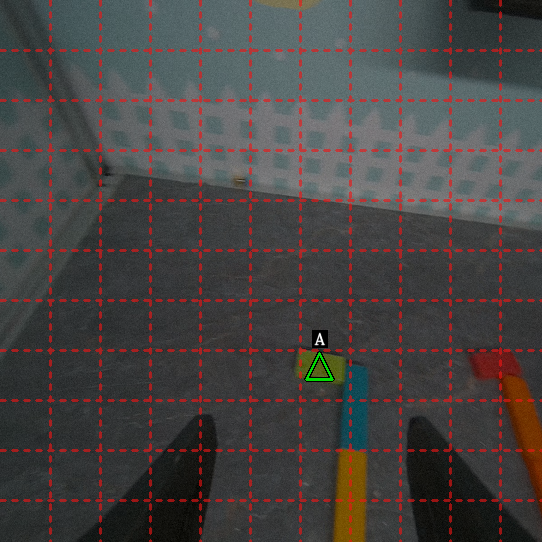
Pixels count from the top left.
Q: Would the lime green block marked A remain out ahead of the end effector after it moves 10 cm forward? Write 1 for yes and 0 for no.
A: 1
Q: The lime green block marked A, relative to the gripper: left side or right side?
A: right
